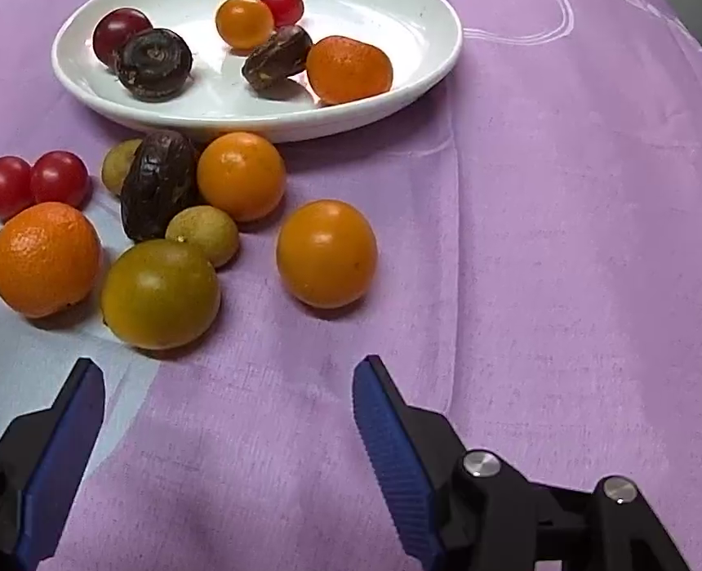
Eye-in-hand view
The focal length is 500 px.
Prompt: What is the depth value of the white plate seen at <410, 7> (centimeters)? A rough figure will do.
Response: 31

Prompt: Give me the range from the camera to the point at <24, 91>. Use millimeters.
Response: 262

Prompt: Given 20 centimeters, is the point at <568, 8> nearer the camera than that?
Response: no

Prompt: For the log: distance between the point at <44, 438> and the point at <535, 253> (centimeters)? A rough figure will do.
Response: 19

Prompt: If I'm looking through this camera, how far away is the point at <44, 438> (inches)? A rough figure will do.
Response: 3

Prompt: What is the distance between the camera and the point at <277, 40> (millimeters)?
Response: 234

